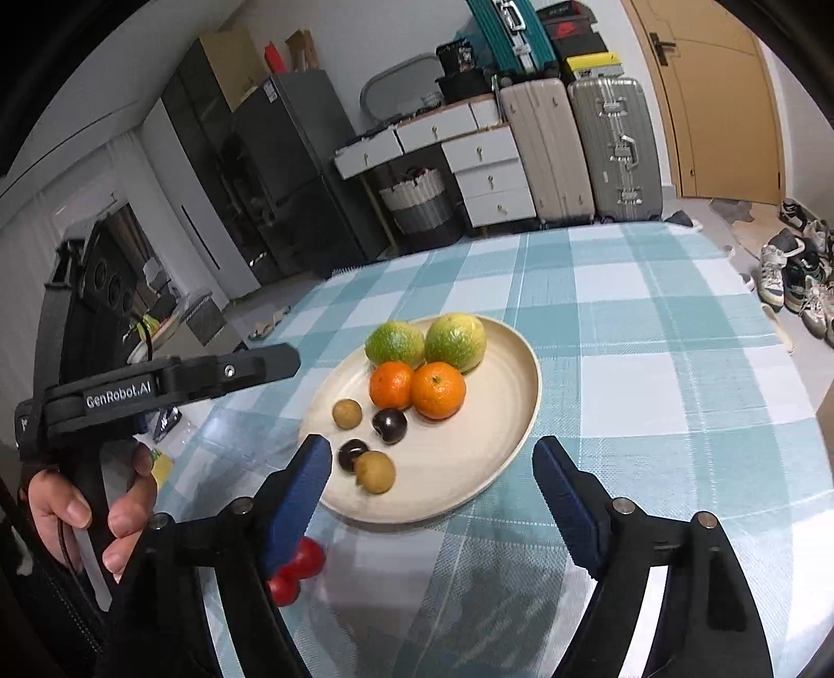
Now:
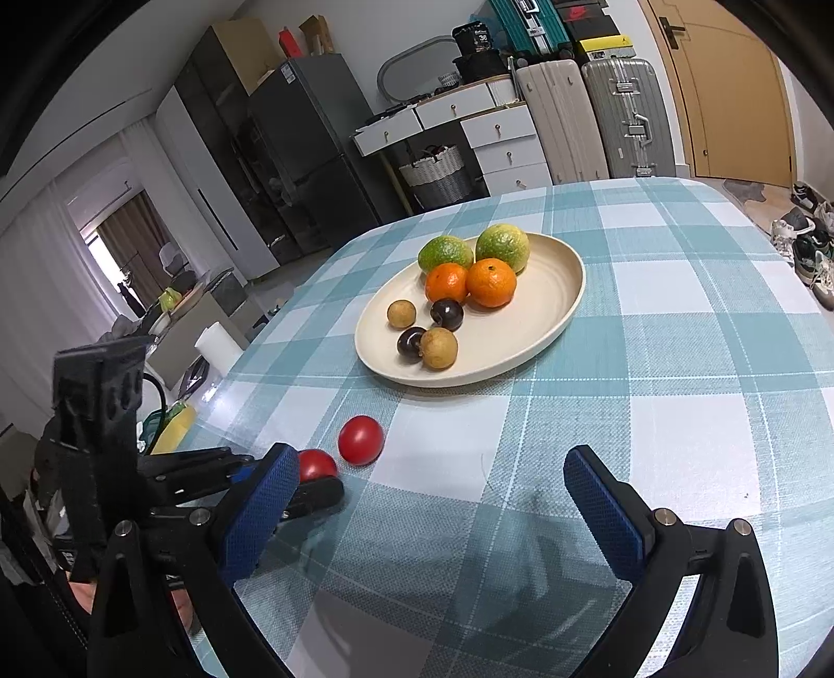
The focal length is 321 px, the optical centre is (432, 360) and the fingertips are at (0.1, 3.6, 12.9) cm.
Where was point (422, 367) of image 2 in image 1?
[362, 486]
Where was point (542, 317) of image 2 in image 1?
[489, 439]
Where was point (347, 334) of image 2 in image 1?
[299, 418]
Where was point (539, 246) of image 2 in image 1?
[497, 335]
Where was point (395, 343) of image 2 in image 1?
[336, 453]
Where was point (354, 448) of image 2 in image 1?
[294, 570]
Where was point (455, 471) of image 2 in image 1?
[392, 591]
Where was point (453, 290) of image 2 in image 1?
[396, 400]
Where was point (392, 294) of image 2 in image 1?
[342, 381]
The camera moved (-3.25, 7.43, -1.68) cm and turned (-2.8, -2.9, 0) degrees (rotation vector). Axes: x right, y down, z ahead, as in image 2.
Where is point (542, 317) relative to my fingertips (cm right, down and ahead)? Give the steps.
Match in image 1: (489, 439)
Lens distortion: small
Corrected for the turn = (489, 439) rotated by (2.8, 2.9, 0) degrees = (505, 423)
Parallax in y = 423 − 317 = 106 px
Pixels from centre = 423 − 360 = 63 px
Depth = (focal length × move down − pixels from centre × move ahead) ÷ parallax = (321 × 7.43 − 63 × (-1.68)) ÷ 106 = (2385.03 − (-105.84)) ÷ 106 = 2490.87 ÷ 106 = 23.5 cm
Right of the camera ≈ 8.5 cm
Down from the camera ≈ -3.3 cm
From the fingertips = (right, down, depth) − fingertips = (8.5, -3.3, 23.5) − (0.1, 3.6, 12.9) = (8.4, -6.9, 10.6) cm
Would closing now pinch that exact spot? no
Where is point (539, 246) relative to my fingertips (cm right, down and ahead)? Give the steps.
Match in image 1: (497, 335)
Lens distortion: too large to triangulate
Estimated depth ≈ 27.7 cm
Right of the camera ≈ 10.1 cm
Down from the camera ≈ -10.8 cm
From the fingertips = (right, down, depth) − fingertips = (10.1, -10.8, 27.7) − (0.1, 3.6, 12.9) = (10.0, -14.4, 14.8) cm
Would closing now pinch that exact spot? no
